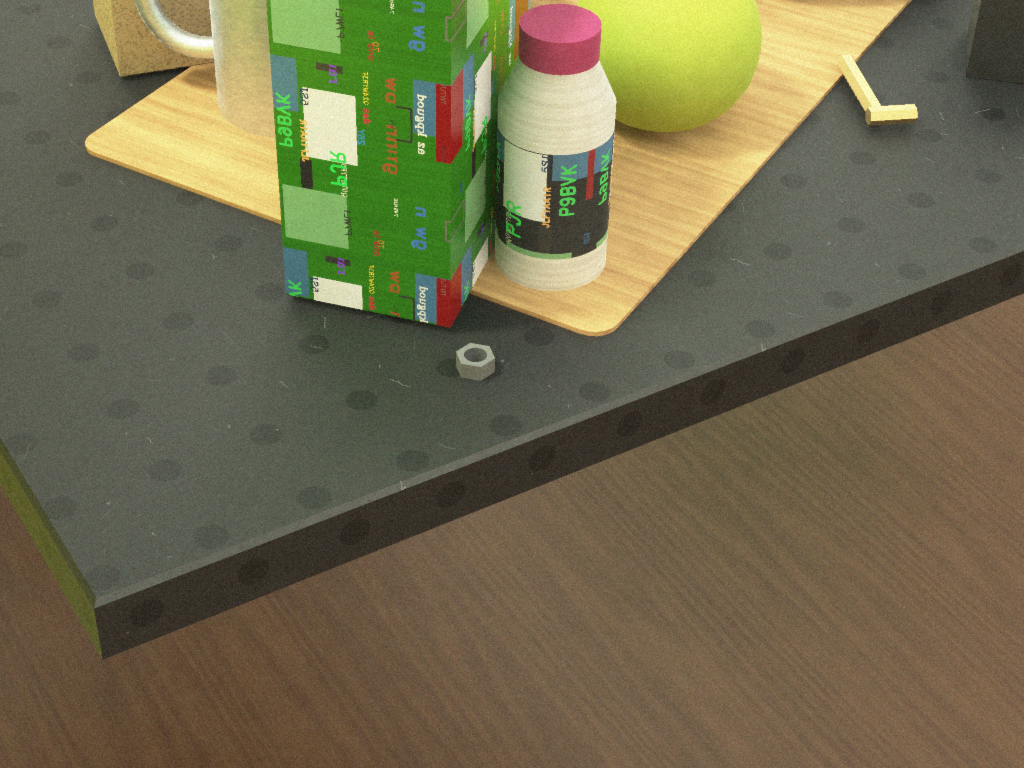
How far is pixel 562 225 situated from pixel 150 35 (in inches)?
9.62

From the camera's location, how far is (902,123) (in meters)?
0.83

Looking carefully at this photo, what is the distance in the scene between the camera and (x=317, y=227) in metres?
0.69

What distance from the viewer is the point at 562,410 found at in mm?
665

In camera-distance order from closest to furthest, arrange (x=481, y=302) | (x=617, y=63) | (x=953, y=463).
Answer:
(x=481, y=302)
(x=617, y=63)
(x=953, y=463)

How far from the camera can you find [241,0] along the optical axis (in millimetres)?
763

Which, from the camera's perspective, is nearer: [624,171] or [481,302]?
[481,302]

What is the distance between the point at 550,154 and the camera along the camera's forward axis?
0.68 m

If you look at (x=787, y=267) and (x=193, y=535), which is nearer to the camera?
(x=193, y=535)

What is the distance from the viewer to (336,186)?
2.205ft

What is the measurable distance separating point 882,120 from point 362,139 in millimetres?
272

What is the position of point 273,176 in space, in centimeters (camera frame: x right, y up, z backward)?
(-10.1, 8.7, -77.7)

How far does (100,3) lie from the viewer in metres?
0.85

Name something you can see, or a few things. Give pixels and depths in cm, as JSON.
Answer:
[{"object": "bottle", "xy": [554, 153], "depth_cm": 67.9}]

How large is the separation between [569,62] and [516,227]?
0.237 feet

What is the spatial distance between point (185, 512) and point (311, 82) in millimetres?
157

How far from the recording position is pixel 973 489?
1.81 m

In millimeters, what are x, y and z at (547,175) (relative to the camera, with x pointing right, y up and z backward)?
(13, 77, -685)
